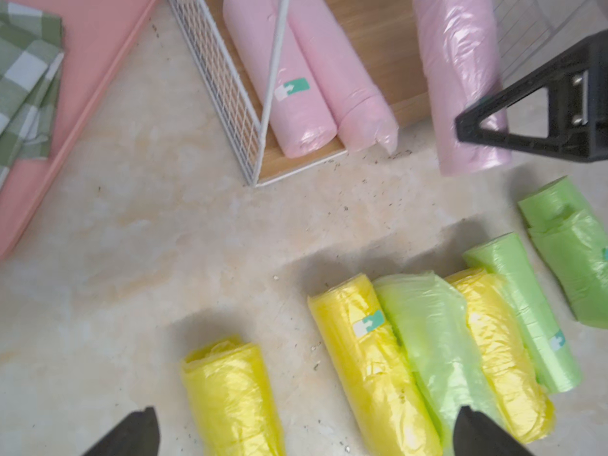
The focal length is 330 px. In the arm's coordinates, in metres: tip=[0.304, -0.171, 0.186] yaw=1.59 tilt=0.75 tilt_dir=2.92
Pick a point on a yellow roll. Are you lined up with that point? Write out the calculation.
Yellow roll: at (394, 418)
Going straight down, the gripper lands at: (254, 369)
Offset right in the picture ≈ 0.096 m
Offset up in the picture ≈ -0.032 m
Picture right, in the arm's axes = (cos(yaw), sin(yaw)) = (cos(1.59), sin(1.59)) = (-0.019, 1.000)
Picture up, in the arm's axes = (-sin(yaw), cos(yaw)) = (-1.000, -0.019)
Move = offset right * picture right + offset up * picture up = 0.096 * (-0.019, 1.000) + (-0.032) * (-1.000, -0.019) = (0.030, 0.097) m
Goal = tip + move = (0.304, -0.171) + (0.030, 0.097) = (0.334, -0.074) m
Length of the move = sqrt(0.030^2 + 0.097^2) = 0.102 m
Lined up (within 0.02 m)? 0.102 >= 0.02, so no
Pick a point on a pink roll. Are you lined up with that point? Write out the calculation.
Pink roll: at (455, 20)
Going straight down, the gripper lands at: (254, 369)
Offset right in the picture ≈ 0.121 m
Offset up in the picture ≈ 0.211 m
Picture right, in the arm's axes = (cos(yaw), sin(yaw)) = (cos(1.59), sin(1.59)) = (-0.019, 1.000)
Picture up, in the arm's axes = (-sin(yaw), cos(yaw)) = (-1.000, -0.019)
Move = offset right * picture right + offset up * picture up = 0.121 * (-0.019, 1.000) + 0.211 * (-1.000, -0.019) = (-0.213, 0.117) m
Goal = tip + move = (0.304, -0.171) + (-0.213, 0.117) = (0.091, -0.054) m
Length of the move = sqrt((-0.213)^2 + 0.117^2) = 0.243 m
Lined up (within 0.02 m)? 0.243 >= 0.02, so no
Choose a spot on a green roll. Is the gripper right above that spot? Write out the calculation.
Green roll: at (607, 299)
Going straight down, the gripper lands at: (254, 369)
Offset right in the picture ≈ 0.323 m
Offset up in the picture ≈ 0.048 m
Picture right, in the arm's axes = (cos(yaw), sin(yaw)) = (cos(1.59), sin(1.59)) = (-0.019, 1.000)
Picture up, in the arm's axes = (-sin(yaw), cos(yaw)) = (-1.000, -0.019)
Move = offset right * picture right + offset up * picture up = 0.323 * (-0.019, 1.000) + 0.048 * (-1.000, -0.019) = (-0.054, 0.322) m
Goal = tip + move = (0.304, -0.171) + (-0.054, 0.322) = (0.250, 0.151) m
Length of the move = sqrt((-0.054)^2 + 0.322^2) = 0.326 m
Lined up (within 0.02 m)? 0.326 >= 0.02, so no
